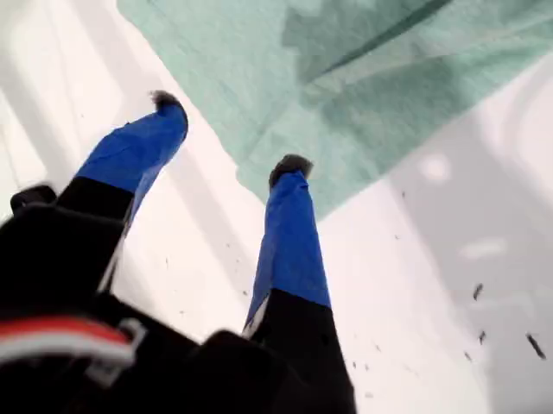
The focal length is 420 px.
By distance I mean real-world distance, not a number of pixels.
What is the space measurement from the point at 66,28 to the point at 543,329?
43.5cm

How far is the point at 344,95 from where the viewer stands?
25.8 cm

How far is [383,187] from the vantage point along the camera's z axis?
272 millimetres

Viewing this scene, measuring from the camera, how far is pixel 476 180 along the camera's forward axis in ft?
0.79

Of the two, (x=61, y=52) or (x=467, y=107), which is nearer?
(x=467, y=107)

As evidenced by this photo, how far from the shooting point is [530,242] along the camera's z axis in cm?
23.8

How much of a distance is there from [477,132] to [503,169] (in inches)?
0.96

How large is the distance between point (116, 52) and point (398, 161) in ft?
0.82

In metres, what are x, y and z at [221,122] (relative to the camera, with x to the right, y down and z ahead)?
(-0.039, -0.063, 0.315)

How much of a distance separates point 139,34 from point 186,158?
10.1 cm

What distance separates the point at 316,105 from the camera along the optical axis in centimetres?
26.7

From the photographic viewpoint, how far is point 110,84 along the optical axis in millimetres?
379

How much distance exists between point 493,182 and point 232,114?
0.17m

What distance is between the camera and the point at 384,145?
0.855ft

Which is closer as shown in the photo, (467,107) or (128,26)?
(467,107)

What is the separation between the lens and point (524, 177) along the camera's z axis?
22.6cm

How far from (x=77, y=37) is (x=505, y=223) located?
0.37m

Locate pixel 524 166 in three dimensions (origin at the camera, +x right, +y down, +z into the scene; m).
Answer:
(0.131, -0.021, 0.223)

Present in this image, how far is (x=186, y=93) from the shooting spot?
32.7 centimetres

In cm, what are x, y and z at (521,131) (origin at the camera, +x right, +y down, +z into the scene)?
(12.6, -3.9, 21.7)

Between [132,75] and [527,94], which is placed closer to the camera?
[527,94]
